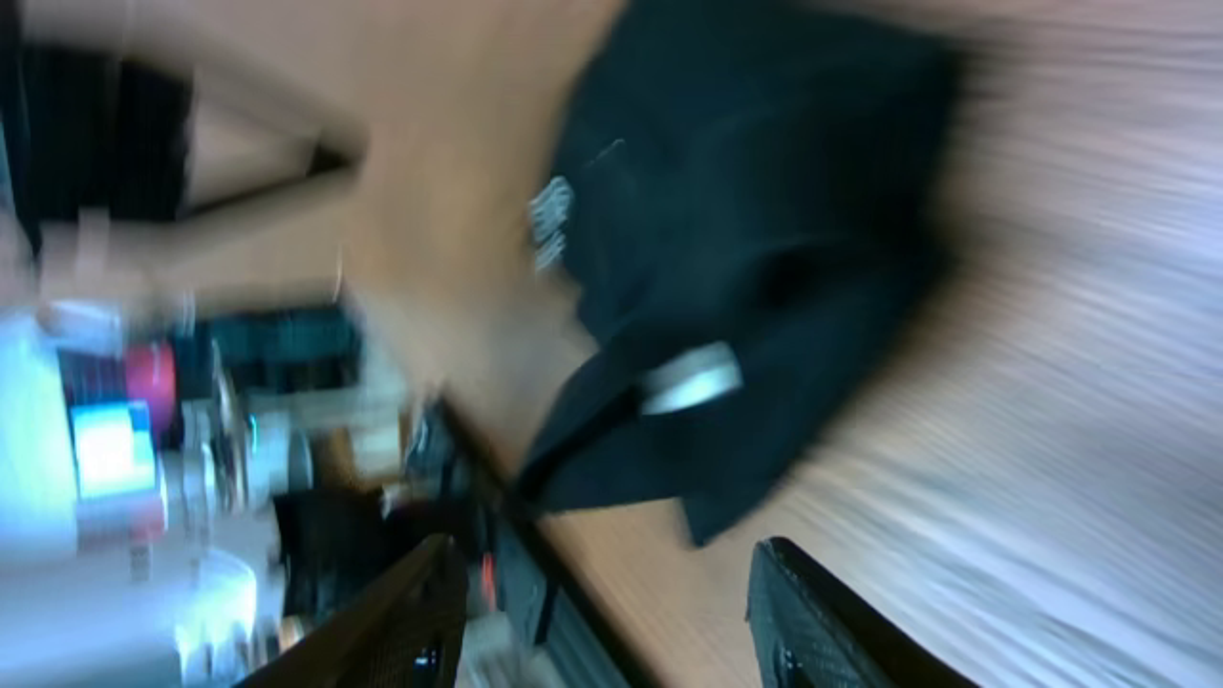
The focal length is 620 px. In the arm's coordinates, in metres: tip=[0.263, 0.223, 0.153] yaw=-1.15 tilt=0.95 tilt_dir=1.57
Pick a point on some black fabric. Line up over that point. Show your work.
Black fabric: at (761, 107)
Where the gripper would land: (1016, 425)
Offset right in the image ≈ -0.068 m
Offset up in the image ≈ 0.104 m
Image right, in the arm's axes = (cos(yaw), sin(yaw)) = (cos(-1.15), sin(-1.15)) = (0.408, -0.913)
Image up, in the arm's axes = (-sin(yaw), cos(yaw)) = (0.913, 0.408)
Move = offset right * image right + offset up * image up = -0.068 * (0.408, -0.913) + 0.104 * (0.913, 0.408) = (0.067, 0.105) m
New position = tip + move = (0.263, 0.223) + (0.067, 0.105) = (0.330, 0.328) m
Distance to move = sqrt(0.067^2 + 0.105^2) = 0.125 m
Lined up already (within 0.02 m)? 0.125 >= 0.02, so no
